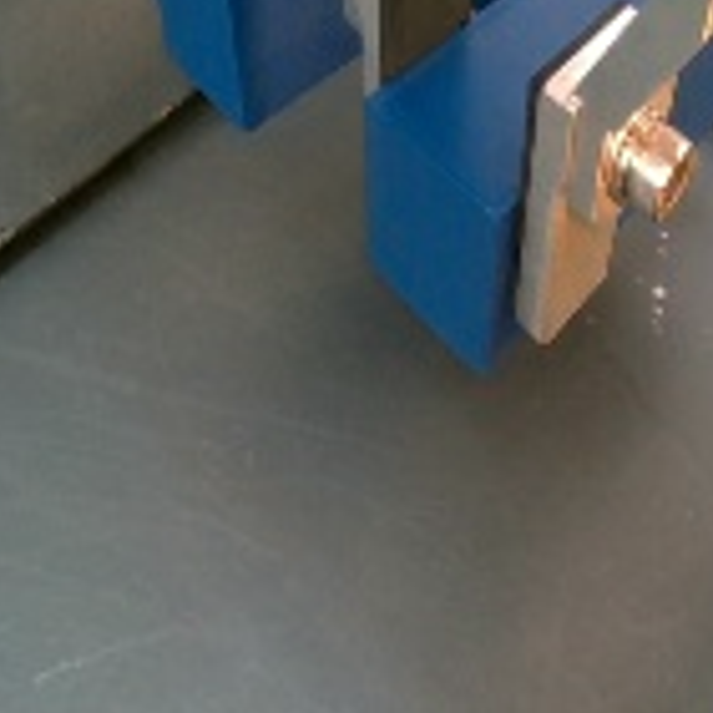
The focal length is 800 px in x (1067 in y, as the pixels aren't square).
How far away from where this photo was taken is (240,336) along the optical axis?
203mm

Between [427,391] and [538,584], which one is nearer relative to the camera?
[538,584]

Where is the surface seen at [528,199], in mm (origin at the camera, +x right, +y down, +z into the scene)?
(29, -20, 132)

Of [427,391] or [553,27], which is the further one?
[427,391]

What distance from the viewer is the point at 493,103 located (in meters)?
0.15

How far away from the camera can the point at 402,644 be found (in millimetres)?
159

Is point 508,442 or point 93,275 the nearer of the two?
point 508,442

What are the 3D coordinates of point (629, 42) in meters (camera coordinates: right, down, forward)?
(0.038, -0.033, 0.107)

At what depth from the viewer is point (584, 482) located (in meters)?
0.17

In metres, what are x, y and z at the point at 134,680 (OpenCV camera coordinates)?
(-0.044, 0.048, 0.160)

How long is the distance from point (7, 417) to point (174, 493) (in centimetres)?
4.6

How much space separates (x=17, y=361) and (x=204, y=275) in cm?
4.8

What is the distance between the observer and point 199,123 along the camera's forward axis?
0.25m

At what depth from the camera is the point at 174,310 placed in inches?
8.24

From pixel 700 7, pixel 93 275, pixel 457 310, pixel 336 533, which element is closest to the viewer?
pixel 700 7

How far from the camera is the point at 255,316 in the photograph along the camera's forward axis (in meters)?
0.21

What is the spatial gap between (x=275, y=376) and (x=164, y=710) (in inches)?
2.54

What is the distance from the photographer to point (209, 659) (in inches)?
6.30

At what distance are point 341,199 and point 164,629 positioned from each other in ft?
0.34

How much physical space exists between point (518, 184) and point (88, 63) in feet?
0.47

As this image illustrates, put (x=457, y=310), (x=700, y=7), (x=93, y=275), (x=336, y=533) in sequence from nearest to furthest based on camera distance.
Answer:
(x=700, y=7) → (x=457, y=310) → (x=336, y=533) → (x=93, y=275)

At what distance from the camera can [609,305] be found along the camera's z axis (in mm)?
199

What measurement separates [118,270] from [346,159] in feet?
0.22
